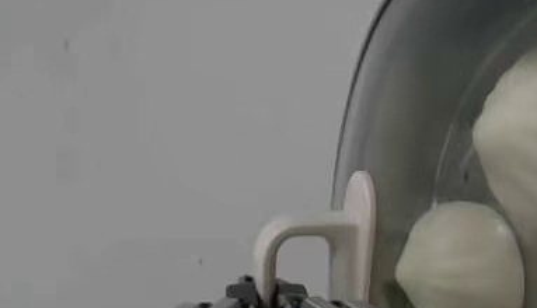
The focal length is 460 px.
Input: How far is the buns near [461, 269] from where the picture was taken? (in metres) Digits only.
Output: 0.245
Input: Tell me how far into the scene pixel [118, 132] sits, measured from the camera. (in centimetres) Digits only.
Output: 47.2
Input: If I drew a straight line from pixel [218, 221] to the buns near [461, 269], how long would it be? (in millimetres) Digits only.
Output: 288
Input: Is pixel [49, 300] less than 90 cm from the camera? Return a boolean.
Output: True
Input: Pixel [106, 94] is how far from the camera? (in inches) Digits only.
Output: 18.5
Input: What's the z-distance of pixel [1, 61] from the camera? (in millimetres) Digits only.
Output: 461
